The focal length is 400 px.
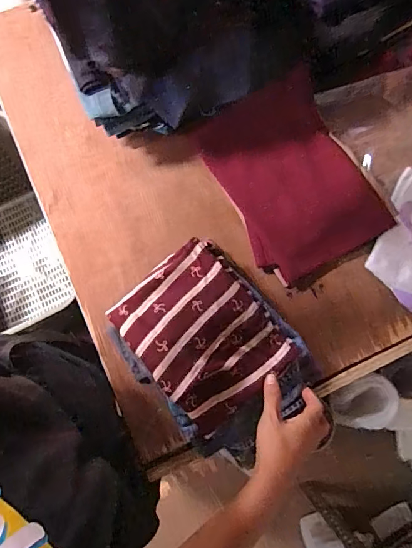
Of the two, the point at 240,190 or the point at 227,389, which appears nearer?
the point at 227,389

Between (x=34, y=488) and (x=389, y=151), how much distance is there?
0.645 meters

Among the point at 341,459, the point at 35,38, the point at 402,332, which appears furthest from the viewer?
the point at 341,459

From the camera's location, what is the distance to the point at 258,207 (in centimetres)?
63.1

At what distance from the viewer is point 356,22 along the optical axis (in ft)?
1.929

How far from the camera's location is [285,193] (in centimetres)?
63.4

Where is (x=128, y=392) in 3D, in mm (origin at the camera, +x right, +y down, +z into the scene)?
(-108, 161, 554)

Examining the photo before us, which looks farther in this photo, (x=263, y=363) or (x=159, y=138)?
(x=159, y=138)

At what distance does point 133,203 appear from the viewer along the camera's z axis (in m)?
0.622

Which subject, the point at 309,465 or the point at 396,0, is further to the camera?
the point at 309,465

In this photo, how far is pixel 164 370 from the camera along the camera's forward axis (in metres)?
0.501

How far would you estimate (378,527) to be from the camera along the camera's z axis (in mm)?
1229

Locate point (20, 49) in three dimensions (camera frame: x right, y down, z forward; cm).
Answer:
(-33.4, -40.6, 69.5)

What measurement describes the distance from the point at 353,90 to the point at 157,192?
1.153 feet

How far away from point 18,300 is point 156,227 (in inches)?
31.90

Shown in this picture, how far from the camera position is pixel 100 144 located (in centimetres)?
64.7

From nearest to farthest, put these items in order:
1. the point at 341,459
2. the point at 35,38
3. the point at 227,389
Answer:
the point at 227,389 < the point at 35,38 < the point at 341,459

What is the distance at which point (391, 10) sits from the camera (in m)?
0.575

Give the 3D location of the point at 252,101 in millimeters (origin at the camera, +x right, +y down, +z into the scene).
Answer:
(72, -274, 637)

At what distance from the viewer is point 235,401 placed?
52.2 centimetres

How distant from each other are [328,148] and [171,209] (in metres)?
0.262

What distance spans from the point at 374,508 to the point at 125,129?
1274mm

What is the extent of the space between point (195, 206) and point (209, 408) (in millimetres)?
297
